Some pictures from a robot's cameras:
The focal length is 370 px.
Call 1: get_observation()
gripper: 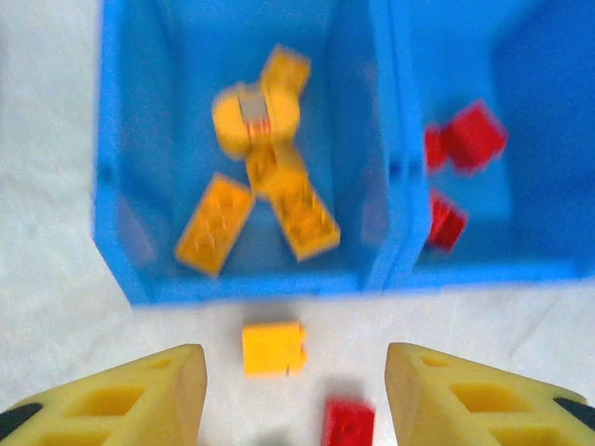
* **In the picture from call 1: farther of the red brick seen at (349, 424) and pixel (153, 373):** red brick seen at (349, 424)
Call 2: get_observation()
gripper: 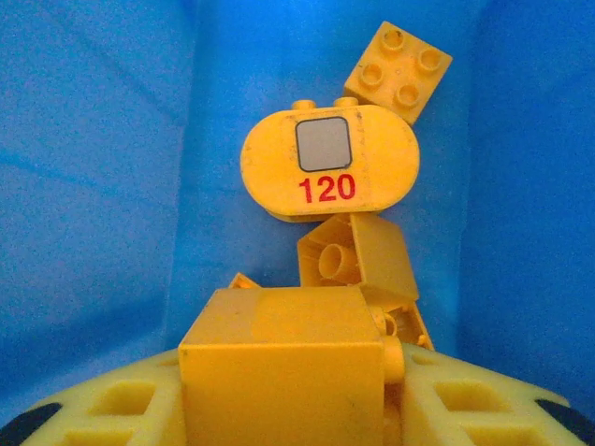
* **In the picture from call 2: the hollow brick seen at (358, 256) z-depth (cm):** 12.2
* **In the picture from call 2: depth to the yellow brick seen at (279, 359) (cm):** 6.8
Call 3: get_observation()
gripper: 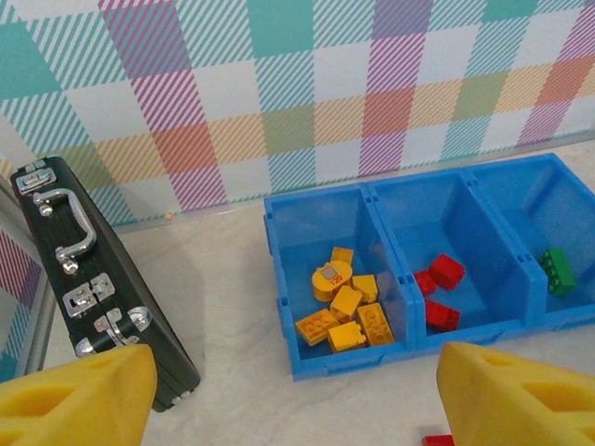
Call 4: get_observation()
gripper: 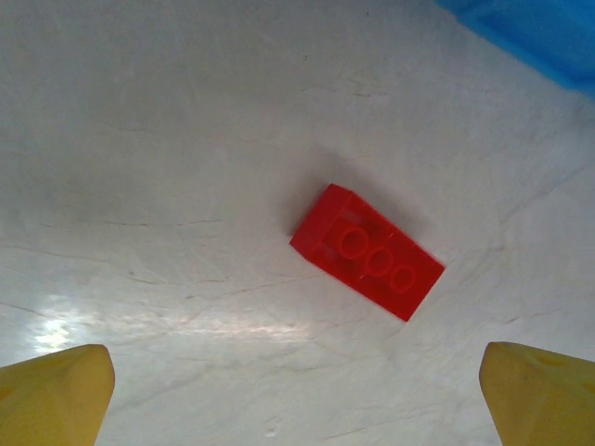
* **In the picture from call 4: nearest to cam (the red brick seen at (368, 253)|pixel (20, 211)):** pixel (20, 211)
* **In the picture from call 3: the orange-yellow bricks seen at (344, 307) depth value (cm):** 50.4
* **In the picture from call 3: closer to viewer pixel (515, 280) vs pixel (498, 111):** pixel (515, 280)
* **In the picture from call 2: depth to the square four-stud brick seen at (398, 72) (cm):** 14.5
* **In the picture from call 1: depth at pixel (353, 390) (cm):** 27.8
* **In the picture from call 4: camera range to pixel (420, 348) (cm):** 20.8
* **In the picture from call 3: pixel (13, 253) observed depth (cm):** 59.6
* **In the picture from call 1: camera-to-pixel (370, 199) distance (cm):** 21.0
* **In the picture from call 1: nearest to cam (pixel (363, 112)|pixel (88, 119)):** pixel (363, 112)
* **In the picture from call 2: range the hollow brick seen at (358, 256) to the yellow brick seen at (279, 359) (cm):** 6.1
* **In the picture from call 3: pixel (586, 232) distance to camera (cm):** 52.9
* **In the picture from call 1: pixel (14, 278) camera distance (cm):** 26.1
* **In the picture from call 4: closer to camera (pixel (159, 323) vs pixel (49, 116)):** pixel (49, 116)
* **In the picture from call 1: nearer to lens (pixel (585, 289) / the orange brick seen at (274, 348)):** orange brick seen at (274, 348)
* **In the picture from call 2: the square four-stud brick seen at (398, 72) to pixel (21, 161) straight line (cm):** 12.8
